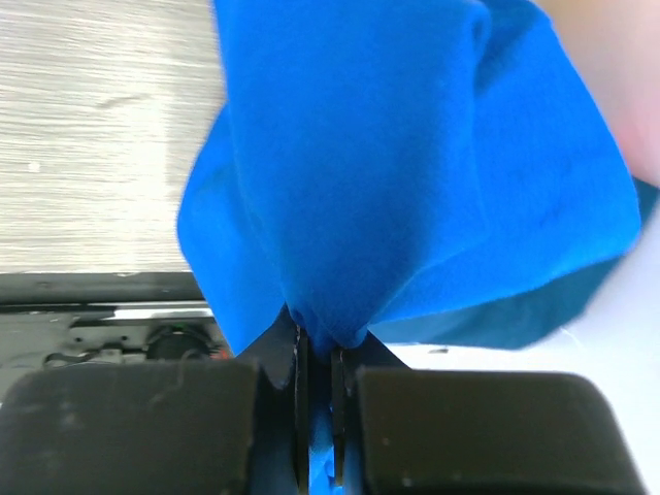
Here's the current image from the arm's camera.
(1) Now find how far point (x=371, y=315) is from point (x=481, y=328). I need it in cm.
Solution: Point (x=481, y=328) and point (x=371, y=315) are 26.8 centimetres apart.
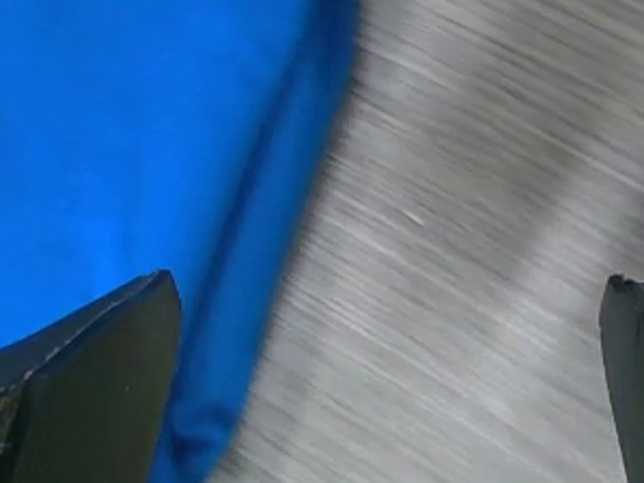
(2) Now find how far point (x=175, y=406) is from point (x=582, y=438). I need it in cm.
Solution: Point (x=582, y=438) and point (x=175, y=406) are 10.3 centimetres apart.
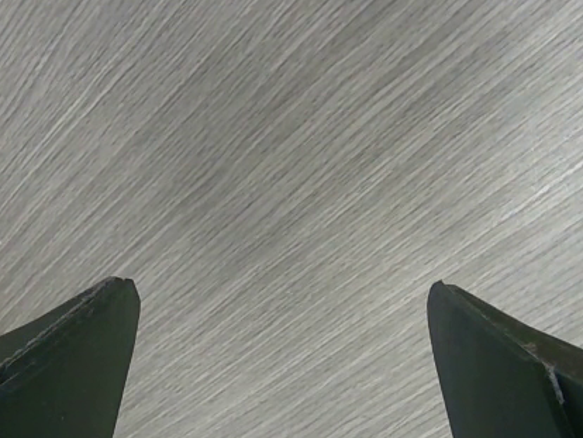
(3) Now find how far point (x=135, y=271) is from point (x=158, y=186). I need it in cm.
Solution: Point (x=158, y=186) and point (x=135, y=271) are 4.9 centimetres apart.
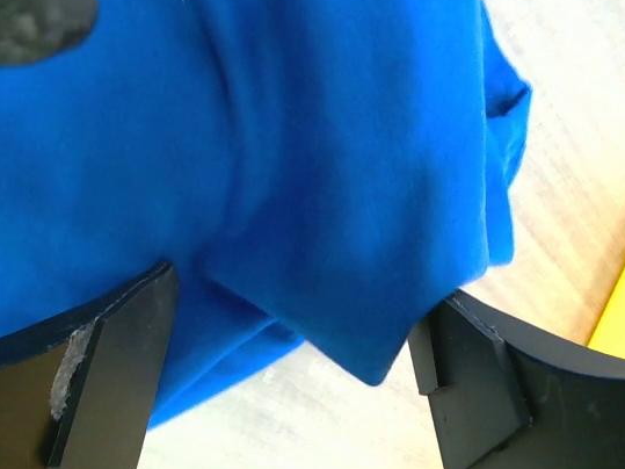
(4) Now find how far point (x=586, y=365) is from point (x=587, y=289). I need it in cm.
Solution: Point (x=587, y=289) and point (x=586, y=365) are 24.1 centimetres apart.
